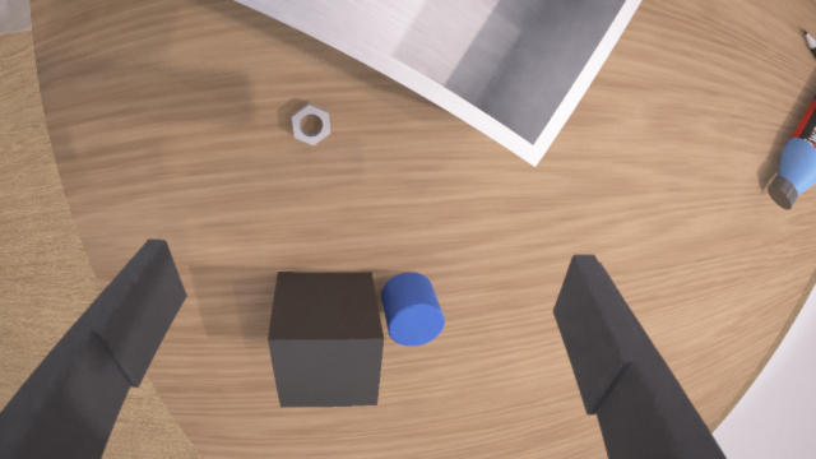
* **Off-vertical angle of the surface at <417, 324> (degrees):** 90
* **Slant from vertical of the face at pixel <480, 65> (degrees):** 90
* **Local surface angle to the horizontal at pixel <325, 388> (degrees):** 0
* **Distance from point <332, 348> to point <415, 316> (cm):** 4.8
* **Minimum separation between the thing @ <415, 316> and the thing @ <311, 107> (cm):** 8.9
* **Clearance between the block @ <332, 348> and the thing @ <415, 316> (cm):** 0.6
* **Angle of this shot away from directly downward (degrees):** 31
